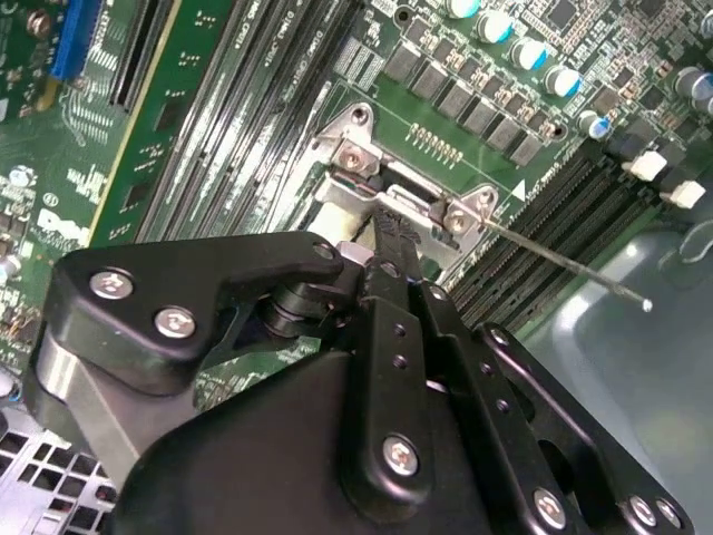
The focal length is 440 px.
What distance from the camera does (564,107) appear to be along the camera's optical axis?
0.483 feet

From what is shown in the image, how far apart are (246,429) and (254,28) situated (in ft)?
0.392

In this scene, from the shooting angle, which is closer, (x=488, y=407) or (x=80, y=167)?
(x=488, y=407)

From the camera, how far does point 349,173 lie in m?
0.156

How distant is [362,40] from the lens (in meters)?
0.136

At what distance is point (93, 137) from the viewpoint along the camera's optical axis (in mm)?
152

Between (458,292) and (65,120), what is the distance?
15.9 cm

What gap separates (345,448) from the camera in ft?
0.212

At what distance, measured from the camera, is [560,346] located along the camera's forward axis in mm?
187

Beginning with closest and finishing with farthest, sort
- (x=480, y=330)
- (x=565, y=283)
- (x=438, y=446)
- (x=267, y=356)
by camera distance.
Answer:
(x=438, y=446), (x=480, y=330), (x=565, y=283), (x=267, y=356)

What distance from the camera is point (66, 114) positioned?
0.148m

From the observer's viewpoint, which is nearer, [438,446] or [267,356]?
[438,446]

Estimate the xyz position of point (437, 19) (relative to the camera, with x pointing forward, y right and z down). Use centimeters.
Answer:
(13.3, 2.5, -7.5)

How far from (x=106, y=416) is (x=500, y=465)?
0.060m

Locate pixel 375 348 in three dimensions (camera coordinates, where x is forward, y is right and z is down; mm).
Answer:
(82, 4, 15)

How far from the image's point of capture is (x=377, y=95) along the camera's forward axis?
0.476ft

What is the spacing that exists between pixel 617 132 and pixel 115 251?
0.510 ft

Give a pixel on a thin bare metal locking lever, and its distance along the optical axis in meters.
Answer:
[568, 265], 0.180 meters
